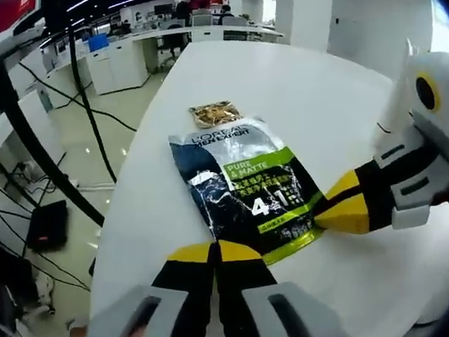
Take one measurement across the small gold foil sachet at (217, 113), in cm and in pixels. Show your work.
Real size ≈ 6.6 cm
Opposite edges: (193, 119), (237, 110)
Size in pixels = √((237 - 193)² + (119 - 110)²) = 45 px
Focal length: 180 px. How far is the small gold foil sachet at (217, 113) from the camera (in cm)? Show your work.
Distance = focal length · real size / size in pixels = 180 · 6.6 / 45 = 26.4 cm
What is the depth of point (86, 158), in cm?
126.8
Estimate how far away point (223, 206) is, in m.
0.137
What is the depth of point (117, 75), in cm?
204.0
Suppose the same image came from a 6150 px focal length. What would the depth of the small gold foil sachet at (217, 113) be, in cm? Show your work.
Distance = focal length · real size / size in pixels = 6150 · 6.6 / 45 = 902.0 cm
